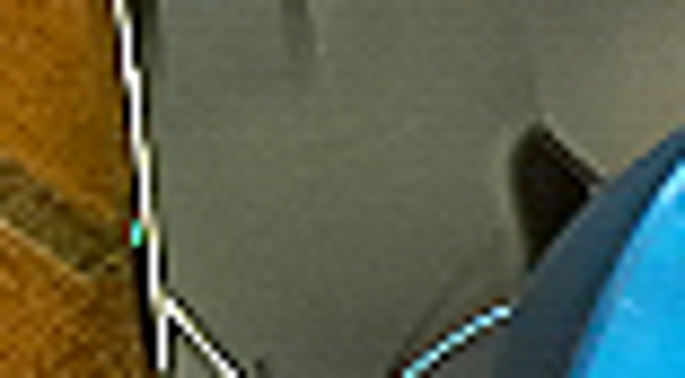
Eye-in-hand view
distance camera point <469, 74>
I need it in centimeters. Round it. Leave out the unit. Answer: 45
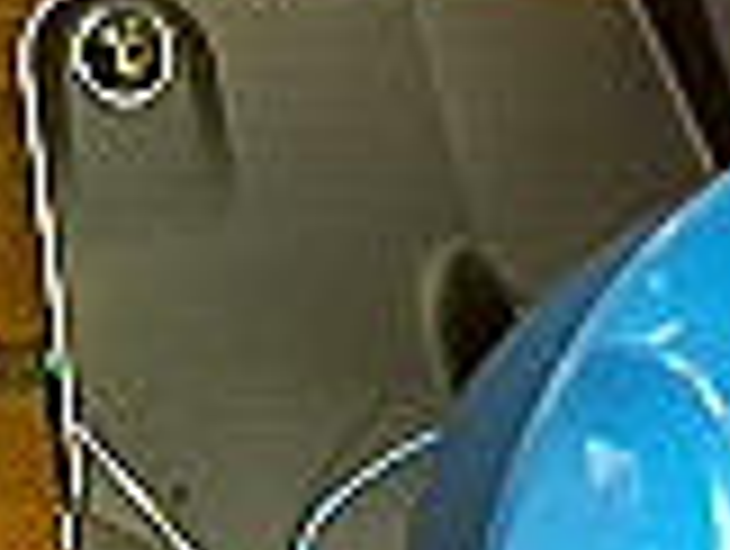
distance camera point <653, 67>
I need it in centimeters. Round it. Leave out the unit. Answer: 58
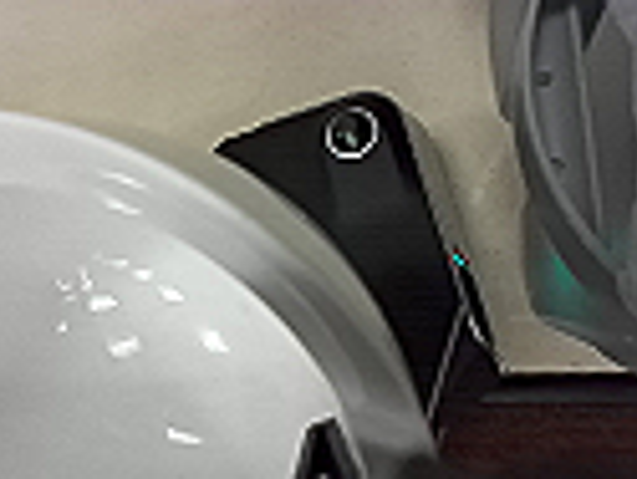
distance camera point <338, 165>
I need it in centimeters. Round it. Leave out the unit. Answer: 52
